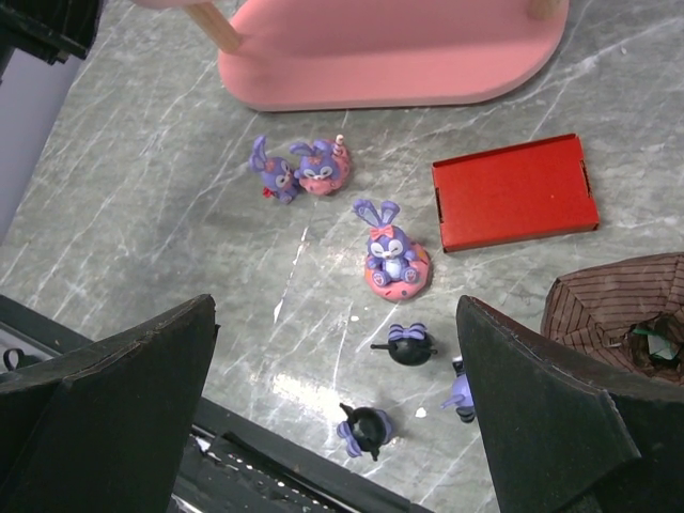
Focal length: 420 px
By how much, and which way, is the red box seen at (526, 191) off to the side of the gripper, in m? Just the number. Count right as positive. 0.156
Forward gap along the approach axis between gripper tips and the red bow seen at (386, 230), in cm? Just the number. 17.0
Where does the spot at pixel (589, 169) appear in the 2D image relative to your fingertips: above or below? above
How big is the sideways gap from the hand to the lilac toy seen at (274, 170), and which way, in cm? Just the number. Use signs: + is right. -7.5
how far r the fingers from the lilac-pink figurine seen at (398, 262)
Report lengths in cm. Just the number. 24.2
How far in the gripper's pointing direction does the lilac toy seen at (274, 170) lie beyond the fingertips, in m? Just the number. 0.259
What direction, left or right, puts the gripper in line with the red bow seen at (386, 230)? right
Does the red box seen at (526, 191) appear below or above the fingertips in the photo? above
